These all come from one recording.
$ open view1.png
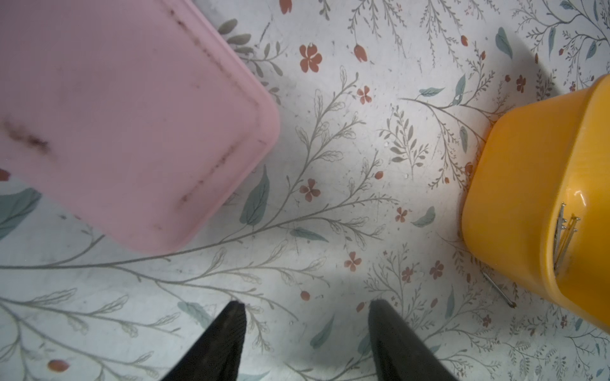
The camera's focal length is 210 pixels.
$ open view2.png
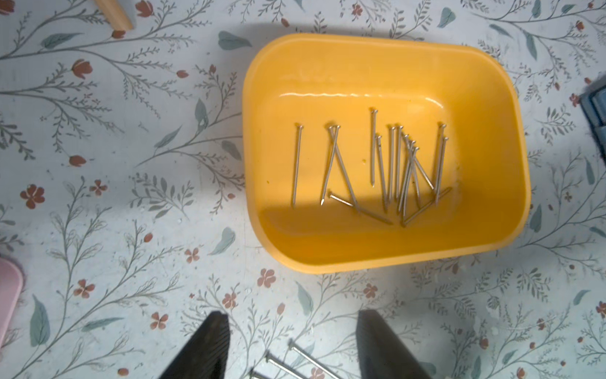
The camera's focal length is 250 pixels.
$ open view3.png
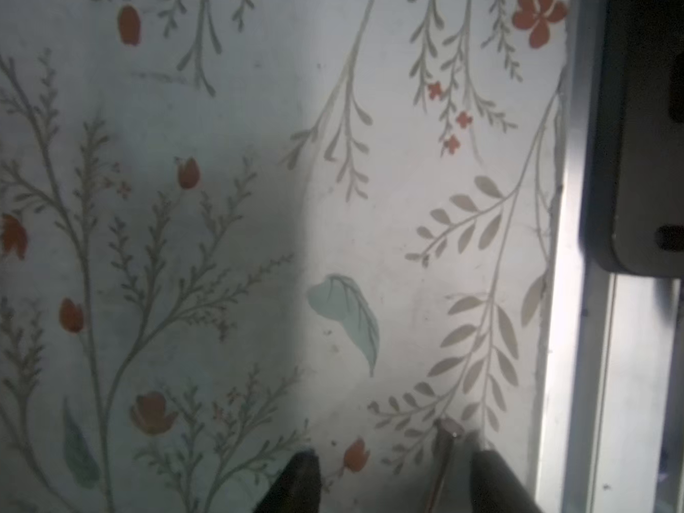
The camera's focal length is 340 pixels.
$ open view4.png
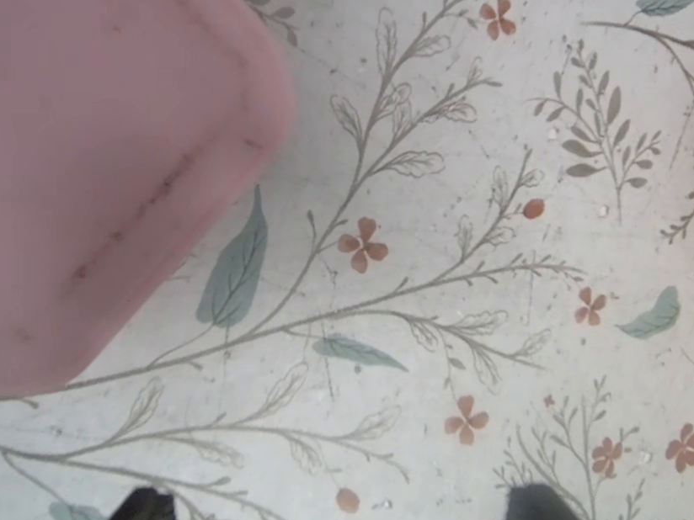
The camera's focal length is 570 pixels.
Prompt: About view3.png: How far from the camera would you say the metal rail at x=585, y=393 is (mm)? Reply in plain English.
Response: About 89 mm from the camera.

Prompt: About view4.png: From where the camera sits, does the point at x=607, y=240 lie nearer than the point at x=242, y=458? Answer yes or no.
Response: no

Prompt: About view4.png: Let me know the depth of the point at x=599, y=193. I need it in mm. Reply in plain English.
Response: Its depth is about 186 mm.

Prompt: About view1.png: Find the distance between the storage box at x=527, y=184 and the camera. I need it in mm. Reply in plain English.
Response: Around 153 mm.

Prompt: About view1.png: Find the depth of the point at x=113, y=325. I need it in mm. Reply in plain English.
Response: Approximately 110 mm.

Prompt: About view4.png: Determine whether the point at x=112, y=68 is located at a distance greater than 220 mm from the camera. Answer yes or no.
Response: no

